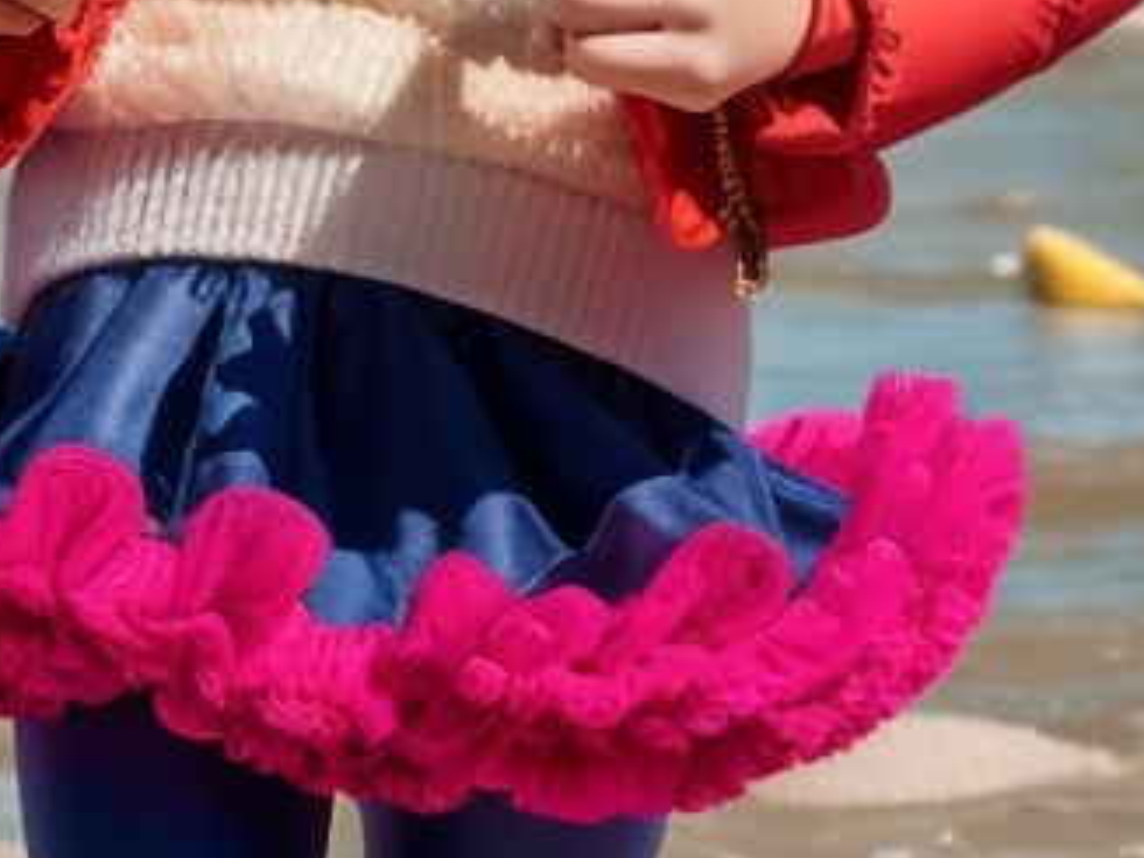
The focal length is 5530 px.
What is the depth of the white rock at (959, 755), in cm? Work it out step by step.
Edges: (753, 798), (1118, 765)
Physical size ≈ 35.6 cm
Size in the image = √((1118 − 753)² + (798 − 765)²) = 366 px
Depth = focal length × physical size ÷ size in the image = 5530 × 35.6 ÷ 366 = 537.9 cm
